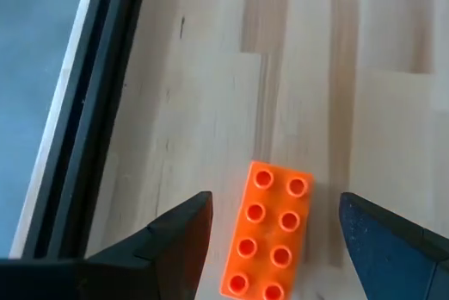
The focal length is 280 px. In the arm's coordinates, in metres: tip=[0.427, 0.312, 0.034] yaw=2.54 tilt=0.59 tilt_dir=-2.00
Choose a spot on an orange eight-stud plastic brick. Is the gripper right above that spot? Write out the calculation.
Orange eight-stud plastic brick: at (267, 233)
Spot straight below the gripper: (282, 208)
Error right in the picture ≈ -0.007 m
Error up in the picture ≈ -0.011 m
Picture right, in the arm's axes = (cos(yaw), sin(yaw)) = (cos(2.54), sin(2.54)) = (-0.824, 0.566)
Picture up, in the arm's axes = (-sin(yaw), cos(yaw)) = (-0.566, -0.824)
Move = error right · picture right + error up · picture up = -0.007 · (-0.824, 0.566) + (-0.011) · (-0.566, -0.824) = (0.012, 0.005) m
Goal = tip + move = (0.427, 0.312) + (0.012, 0.005) = (0.439, 0.317) m
Length of the move = √(0.012² + 0.005²) = 0.013 m
Lined up (within 0.02 m)? 0.013 < 0.02, so yes
